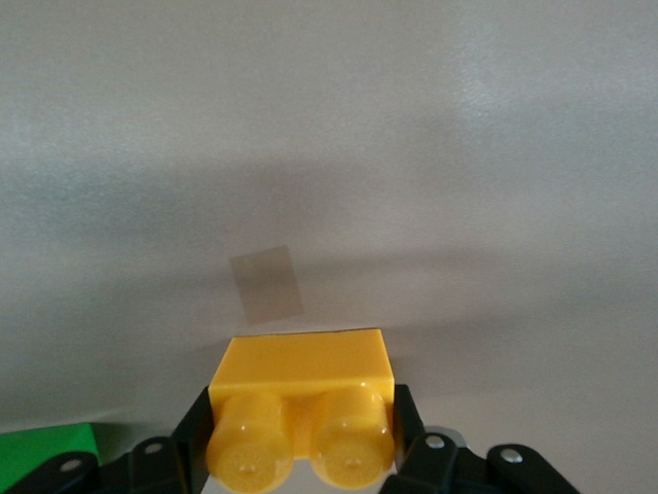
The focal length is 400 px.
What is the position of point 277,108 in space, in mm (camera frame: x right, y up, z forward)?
(-21, 54, 151)

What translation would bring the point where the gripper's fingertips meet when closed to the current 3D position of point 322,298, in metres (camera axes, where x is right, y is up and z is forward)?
(0.006, 0.042, 0.005)

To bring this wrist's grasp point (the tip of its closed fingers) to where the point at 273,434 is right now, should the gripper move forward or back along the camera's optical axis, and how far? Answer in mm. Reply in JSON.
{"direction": "back", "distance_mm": 41}

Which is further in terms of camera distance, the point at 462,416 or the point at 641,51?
the point at 462,416

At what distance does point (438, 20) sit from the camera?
146 millimetres

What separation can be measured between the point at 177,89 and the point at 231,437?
124mm

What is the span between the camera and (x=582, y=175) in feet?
0.53

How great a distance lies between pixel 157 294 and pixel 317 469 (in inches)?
3.70

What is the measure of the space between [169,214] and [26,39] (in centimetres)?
7.7

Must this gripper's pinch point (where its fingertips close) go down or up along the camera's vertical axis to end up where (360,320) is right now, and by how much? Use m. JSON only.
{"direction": "up", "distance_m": 0.032}

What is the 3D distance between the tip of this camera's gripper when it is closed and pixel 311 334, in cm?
2.7

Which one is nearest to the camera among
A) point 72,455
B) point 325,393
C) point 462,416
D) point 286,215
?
point 72,455

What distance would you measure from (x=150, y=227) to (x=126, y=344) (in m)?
0.05

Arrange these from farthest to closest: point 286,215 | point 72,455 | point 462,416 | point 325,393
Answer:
point 462,416 > point 286,215 > point 325,393 > point 72,455

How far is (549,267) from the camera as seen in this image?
17.0 centimetres

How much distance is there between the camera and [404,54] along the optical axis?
0.487 feet

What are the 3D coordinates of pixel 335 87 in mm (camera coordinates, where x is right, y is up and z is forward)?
(1, 62, 150)

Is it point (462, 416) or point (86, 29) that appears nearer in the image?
point (86, 29)

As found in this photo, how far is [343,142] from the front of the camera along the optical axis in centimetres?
15.5

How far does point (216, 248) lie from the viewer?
16.3 centimetres

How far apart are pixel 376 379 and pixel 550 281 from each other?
0.299 ft

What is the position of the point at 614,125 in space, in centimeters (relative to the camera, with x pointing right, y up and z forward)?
(11.3, 5.0, 15.8)

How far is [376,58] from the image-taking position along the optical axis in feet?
0.49

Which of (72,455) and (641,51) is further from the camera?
(641,51)

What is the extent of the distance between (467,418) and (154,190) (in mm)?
170

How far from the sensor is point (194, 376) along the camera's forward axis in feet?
0.57

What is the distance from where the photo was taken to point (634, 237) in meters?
0.17
